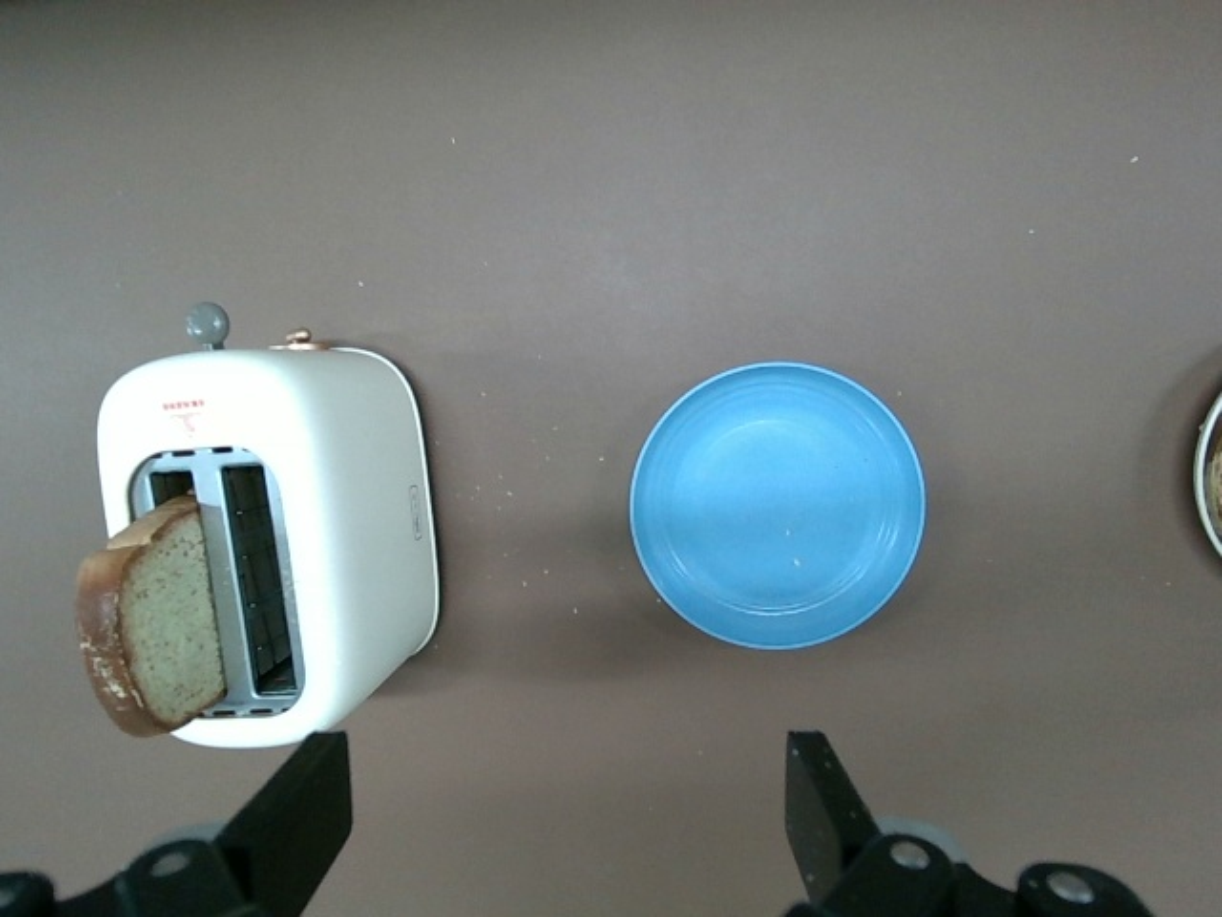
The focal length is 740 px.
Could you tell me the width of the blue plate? 19.7 cm
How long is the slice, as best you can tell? 10.3 cm
